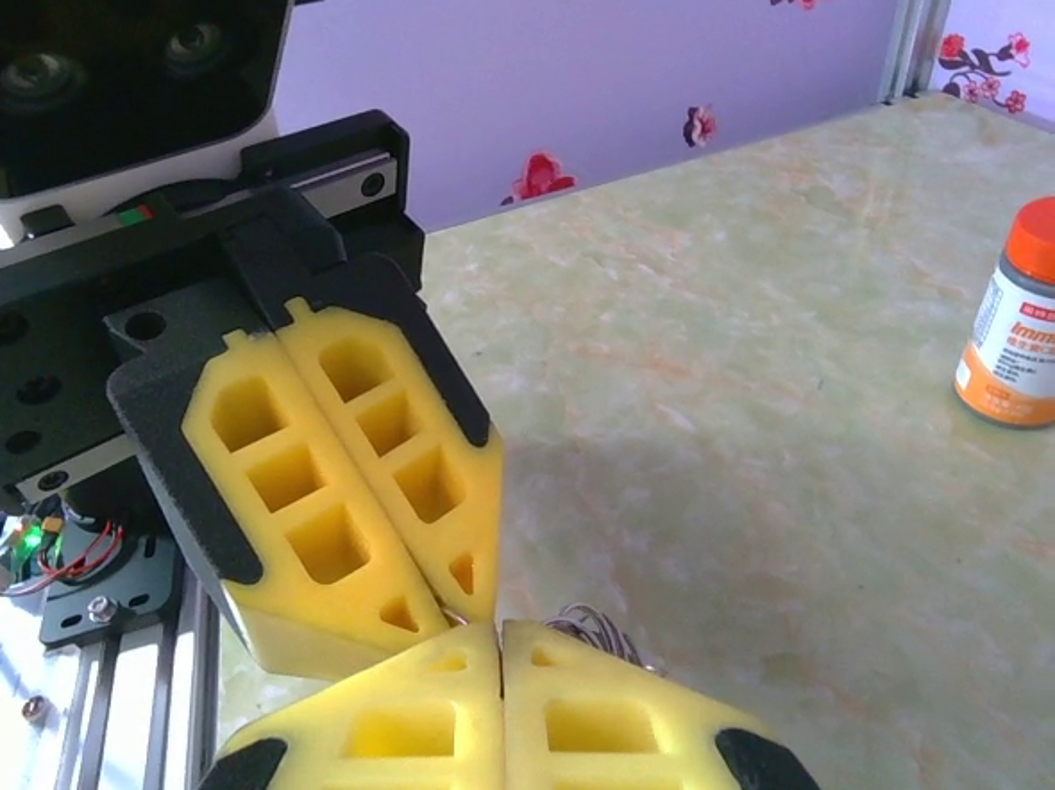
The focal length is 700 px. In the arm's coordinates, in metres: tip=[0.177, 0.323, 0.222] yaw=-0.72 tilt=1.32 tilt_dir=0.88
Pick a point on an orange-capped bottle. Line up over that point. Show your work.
Orange-capped bottle: pixel (1011, 313)
Where the gripper would land: below the picture
Offset right in the picture: about 0.232 m
Offset up in the picture: about 0.225 m
Picture right, in the arm's axes = (cos(yaw), sin(yaw)) = (cos(-0.72), sin(-0.72)) = (0.752, -0.659)
Picture up, in the arm's axes = (-sin(yaw), cos(yaw)) = (0.659, 0.752)
Move = offset right * picture right + offset up * picture up = 0.232 * (0.752, -0.659) + 0.225 * (0.659, 0.752) = (0.323, 0.016) m
Target = tip + move = (0.177, 0.323) + (0.323, 0.016) = (0.500, 0.339) m
Distance to move = sqrt(0.323^2 + 0.016^2) = 0.323 m
Lined up before moving (within 0.02 m)? 0.323 >= 0.02, so no
